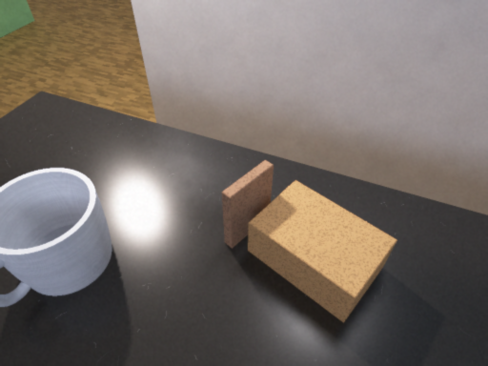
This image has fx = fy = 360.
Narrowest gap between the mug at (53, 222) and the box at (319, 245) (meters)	0.13
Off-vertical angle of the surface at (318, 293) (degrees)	0
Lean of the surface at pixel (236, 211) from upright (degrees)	0
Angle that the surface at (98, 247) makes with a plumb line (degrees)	4
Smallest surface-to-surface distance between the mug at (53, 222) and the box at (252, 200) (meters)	0.11
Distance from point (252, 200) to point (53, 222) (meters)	0.21
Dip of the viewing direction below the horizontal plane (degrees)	46
